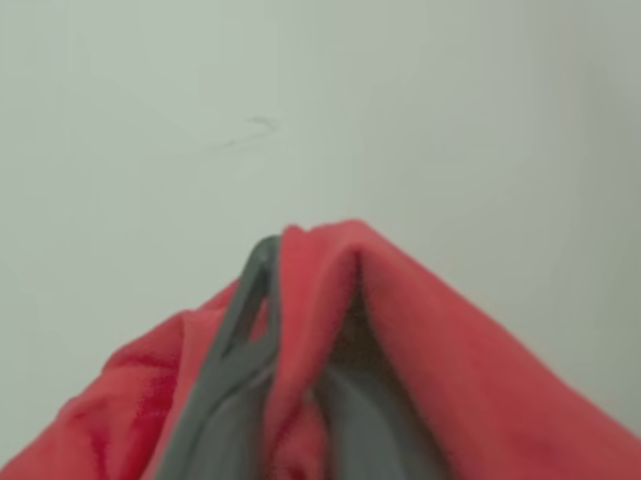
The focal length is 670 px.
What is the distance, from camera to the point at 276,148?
542 millimetres

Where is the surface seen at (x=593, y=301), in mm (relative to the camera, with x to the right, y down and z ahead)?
(335, 76, 836)

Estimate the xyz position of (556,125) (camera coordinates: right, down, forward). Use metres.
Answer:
(0.274, -0.133, 0.789)

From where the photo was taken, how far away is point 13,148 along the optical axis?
1.350 ft

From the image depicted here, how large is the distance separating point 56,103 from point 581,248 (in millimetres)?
634

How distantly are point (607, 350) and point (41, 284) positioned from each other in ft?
2.29

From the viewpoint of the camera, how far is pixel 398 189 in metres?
0.63

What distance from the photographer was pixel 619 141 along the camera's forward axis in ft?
2.89

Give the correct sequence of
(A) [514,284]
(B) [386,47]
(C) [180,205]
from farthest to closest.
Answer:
(A) [514,284] → (B) [386,47] → (C) [180,205]

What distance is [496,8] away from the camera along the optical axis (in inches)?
28.22

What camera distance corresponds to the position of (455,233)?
0.68 m

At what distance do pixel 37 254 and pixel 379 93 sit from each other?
332 millimetres

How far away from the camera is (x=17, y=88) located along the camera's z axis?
412 millimetres

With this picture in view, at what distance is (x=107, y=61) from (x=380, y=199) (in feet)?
0.90

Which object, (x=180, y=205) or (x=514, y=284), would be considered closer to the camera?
(x=180, y=205)

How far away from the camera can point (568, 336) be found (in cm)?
80.0

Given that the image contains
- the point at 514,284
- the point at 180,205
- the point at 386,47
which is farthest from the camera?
the point at 514,284

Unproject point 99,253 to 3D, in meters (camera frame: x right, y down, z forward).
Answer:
(-0.153, 0.009, 0.454)

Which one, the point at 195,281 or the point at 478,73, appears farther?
the point at 478,73

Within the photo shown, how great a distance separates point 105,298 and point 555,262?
0.53 metres

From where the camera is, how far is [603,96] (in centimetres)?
85.5

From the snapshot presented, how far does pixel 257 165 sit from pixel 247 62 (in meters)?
0.08
